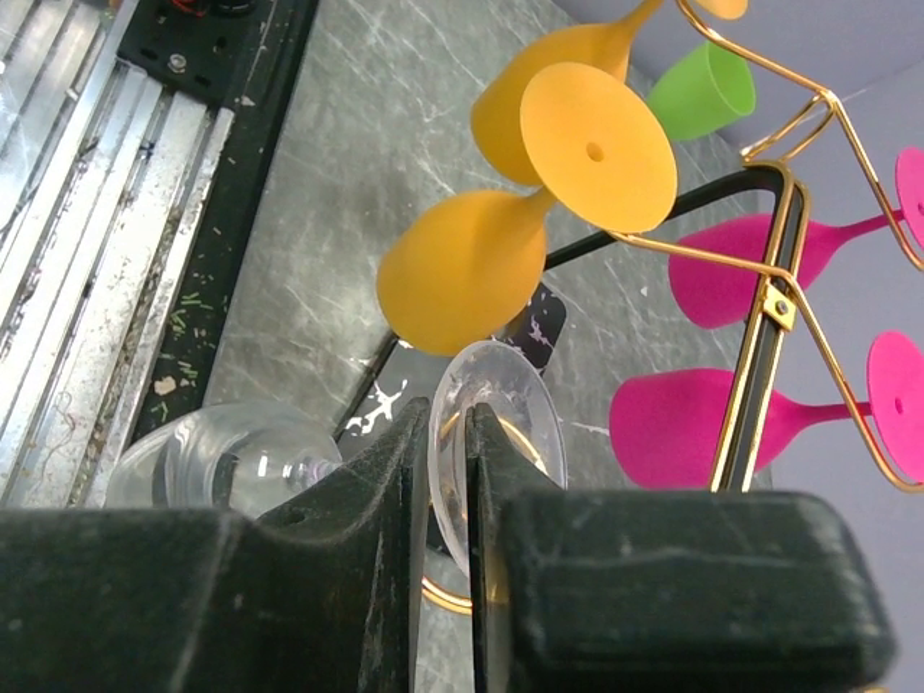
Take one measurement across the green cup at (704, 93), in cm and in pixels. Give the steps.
True size ≈ 7.6 cm
Endpoints: (683, 59), (724, 126)
Size in the image = √((724 − 683)² + (126 − 59)²) = 79 px
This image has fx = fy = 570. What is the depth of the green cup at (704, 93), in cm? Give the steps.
Depth = focal length × true size ÷ size in the image = 570 × 7.6 ÷ 79 = 54.8 cm
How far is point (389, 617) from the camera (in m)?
0.084
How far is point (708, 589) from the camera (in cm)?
3.1
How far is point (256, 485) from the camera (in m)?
0.376
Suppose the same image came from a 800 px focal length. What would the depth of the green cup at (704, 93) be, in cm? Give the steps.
Depth = focal length × true size ÷ size in the image = 800 × 7.6 ÷ 79 = 77.0 cm
